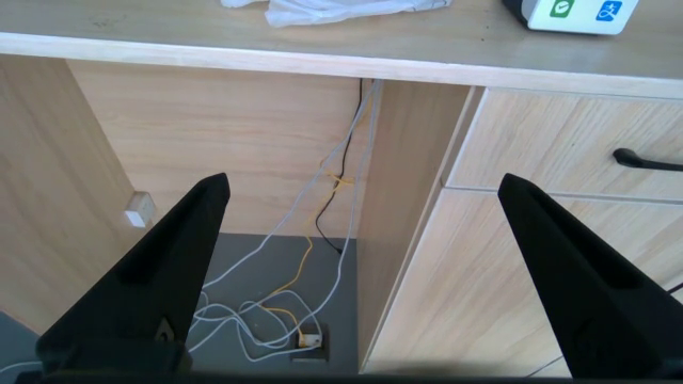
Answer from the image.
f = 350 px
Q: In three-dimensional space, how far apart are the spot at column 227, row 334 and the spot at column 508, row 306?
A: 830 millimeters
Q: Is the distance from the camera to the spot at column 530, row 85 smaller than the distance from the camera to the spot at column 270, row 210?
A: Yes
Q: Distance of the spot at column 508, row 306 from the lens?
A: 619 millimeters
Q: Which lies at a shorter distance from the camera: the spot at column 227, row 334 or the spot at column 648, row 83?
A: The spot at column 648, row 83
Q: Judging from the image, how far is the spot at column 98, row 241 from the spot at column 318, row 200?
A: 635 millimeters
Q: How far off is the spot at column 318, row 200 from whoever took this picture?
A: 1173 millimeters
